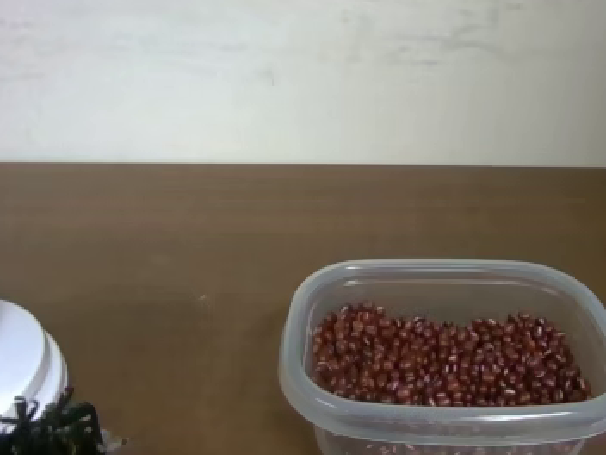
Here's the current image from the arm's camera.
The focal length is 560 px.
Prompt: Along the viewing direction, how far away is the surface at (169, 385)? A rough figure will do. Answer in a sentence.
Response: It's 0.35m away.

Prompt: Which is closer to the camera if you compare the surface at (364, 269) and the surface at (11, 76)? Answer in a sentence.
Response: The closer one is the surface at (364, 269).

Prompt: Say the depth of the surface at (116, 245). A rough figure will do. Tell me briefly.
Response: Close to 0.50m.

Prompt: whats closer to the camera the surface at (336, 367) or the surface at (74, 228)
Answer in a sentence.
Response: The closer one is the surface at (336, 367).

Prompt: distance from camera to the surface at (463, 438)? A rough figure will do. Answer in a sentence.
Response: The depth is 0.22m.

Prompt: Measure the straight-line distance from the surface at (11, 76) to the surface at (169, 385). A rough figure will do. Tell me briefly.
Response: approx 0.43m

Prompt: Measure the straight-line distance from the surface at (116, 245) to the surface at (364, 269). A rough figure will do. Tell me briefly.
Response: About 0.27m apart.

